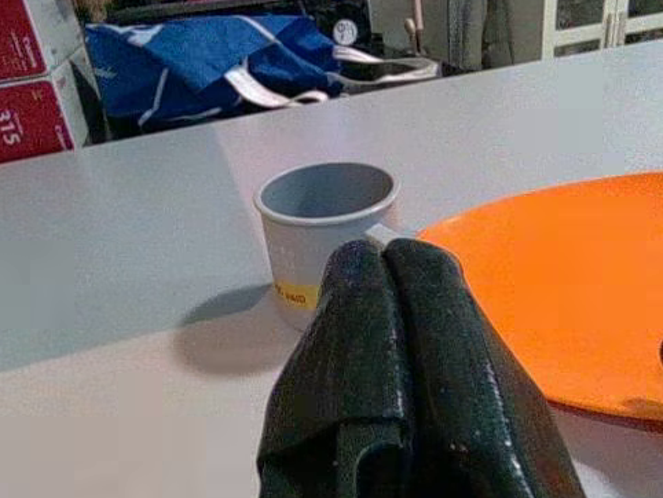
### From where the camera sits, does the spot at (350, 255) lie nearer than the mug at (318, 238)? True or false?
true

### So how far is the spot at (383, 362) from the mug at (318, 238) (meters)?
0.220 m

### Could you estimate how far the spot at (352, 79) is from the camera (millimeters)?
877 mm

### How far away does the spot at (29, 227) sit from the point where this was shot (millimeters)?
500 mm

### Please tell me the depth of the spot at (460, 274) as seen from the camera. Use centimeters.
8.1 cm

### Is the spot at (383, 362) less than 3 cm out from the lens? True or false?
false

